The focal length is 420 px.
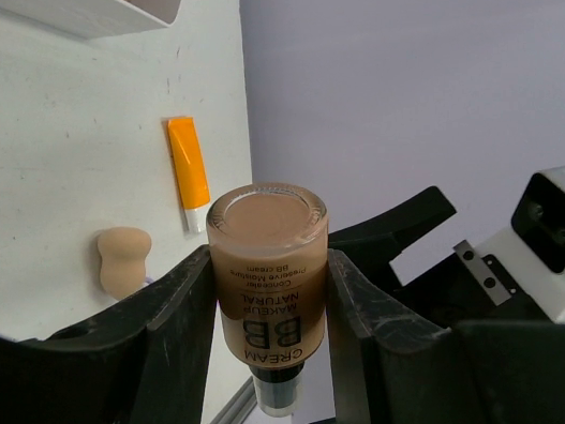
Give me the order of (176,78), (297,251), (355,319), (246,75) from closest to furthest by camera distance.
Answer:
(355,319), (297,251), (176,78), (246,75)

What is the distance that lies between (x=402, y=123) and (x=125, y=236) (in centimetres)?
42.2

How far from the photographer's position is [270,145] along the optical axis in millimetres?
658

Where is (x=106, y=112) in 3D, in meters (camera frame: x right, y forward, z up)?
(-0.140, 0.336, 0.079)

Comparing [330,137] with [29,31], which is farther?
[330,137]

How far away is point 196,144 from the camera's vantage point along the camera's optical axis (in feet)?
1.421

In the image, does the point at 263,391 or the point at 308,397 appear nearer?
the point at 263,391

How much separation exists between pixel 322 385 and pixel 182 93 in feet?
1.665

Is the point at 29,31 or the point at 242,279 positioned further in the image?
the point at 29,31

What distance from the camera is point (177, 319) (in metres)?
0.087

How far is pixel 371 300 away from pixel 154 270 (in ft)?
1.072

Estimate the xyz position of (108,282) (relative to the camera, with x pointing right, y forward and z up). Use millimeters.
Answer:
(-129, 313, -52)

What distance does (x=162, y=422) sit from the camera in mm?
77

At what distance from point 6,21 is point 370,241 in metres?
0.256

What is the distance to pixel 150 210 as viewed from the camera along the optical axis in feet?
1.264

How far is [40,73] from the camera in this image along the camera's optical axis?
0.278m

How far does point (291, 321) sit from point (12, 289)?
0.212 metres

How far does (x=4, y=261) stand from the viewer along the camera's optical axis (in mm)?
253

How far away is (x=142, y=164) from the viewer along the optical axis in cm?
37.5

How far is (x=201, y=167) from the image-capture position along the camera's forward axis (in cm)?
43.4

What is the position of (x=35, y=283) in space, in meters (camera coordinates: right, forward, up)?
(-0.160, 0.273, -0.046)

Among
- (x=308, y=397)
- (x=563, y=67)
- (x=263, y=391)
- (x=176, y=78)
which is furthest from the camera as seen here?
(x=308, y=397)

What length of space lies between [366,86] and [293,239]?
0.532 meters
